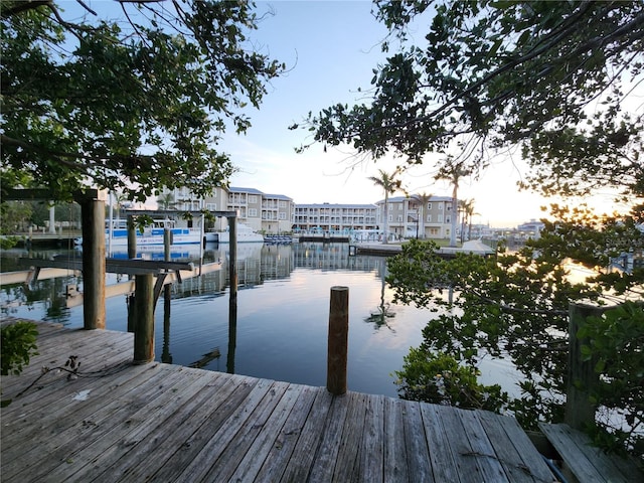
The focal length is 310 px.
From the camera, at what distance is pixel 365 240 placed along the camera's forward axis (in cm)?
6122

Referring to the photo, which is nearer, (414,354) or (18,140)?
(18,140)

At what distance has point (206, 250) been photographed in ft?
135

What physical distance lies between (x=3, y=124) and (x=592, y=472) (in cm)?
570

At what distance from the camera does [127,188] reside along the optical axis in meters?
3.91

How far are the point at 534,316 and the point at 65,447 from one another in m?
4.77

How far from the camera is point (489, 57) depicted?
214 cm

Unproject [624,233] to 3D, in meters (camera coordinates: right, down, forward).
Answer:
(3.15, -0.08, 3.20)

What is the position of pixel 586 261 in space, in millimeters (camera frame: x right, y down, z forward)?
(2745, 204, 3184)

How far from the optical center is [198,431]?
2.78m

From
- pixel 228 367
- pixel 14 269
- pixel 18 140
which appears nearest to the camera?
pixel 18 140

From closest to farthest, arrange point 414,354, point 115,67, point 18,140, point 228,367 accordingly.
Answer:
1. point 18,140
2. point 115,67
3. point 414,354
4. point 228,367

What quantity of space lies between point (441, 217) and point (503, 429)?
234 ft

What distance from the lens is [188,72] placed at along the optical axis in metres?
3.74

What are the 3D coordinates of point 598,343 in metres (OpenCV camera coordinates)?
(1.51, 0.56, 1.68)

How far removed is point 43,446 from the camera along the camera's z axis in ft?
8.25

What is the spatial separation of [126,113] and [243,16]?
1.74 metres

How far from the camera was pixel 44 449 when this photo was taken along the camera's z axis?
248 centimetres

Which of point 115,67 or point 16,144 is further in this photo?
point 115,67

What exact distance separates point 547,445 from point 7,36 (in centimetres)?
707

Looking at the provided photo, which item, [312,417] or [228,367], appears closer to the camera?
[312,417]

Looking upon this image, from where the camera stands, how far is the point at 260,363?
791 centimetres

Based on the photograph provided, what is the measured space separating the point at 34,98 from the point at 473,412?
239 inches
